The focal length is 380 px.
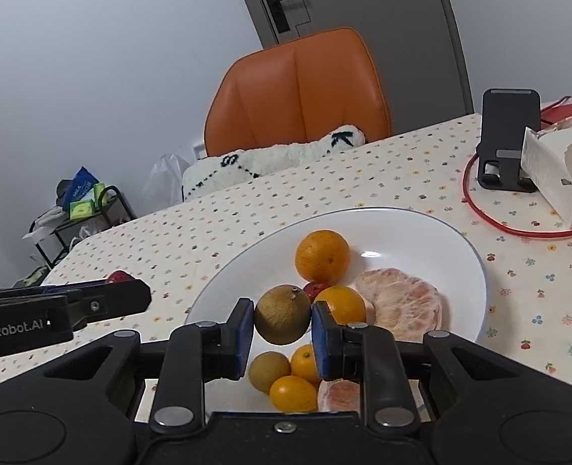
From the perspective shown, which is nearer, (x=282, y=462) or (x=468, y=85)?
(x=282, y=462)

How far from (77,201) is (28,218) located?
63.4 centimetres

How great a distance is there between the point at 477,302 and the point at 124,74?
73.65 inches

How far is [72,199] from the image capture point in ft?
5.921

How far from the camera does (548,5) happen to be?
708mm

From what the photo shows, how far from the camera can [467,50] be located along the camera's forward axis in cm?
140.0

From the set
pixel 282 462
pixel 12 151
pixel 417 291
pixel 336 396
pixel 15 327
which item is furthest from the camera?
pixel 12 151

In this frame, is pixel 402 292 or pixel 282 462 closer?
pixel 282 462

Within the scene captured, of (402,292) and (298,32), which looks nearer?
(402,292)

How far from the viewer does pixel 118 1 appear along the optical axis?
1414mm

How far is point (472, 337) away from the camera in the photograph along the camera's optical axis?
0.565 ft

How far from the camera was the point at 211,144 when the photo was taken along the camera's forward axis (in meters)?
0.895

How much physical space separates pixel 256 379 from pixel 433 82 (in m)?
1.730

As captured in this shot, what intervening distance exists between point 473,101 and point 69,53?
2038 millimetres

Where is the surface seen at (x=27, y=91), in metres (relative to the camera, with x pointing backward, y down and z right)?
(-1.625, -0.772, -1.441)

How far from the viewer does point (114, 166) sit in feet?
6.148

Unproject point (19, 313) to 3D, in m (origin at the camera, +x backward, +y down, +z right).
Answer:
(-0.112, 0.031, -0.098)

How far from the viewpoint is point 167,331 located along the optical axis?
32.6cm

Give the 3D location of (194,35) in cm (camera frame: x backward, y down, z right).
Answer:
(-152.1, -89.8, -41.9)

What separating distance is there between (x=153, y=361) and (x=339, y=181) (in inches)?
15.47

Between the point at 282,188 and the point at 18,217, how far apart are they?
7.794 feet

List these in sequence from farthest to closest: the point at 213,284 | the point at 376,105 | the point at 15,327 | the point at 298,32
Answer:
the point at 298,32, the point at 376,105, the point at 213,284, the point at 15,327

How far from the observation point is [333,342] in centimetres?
10.0
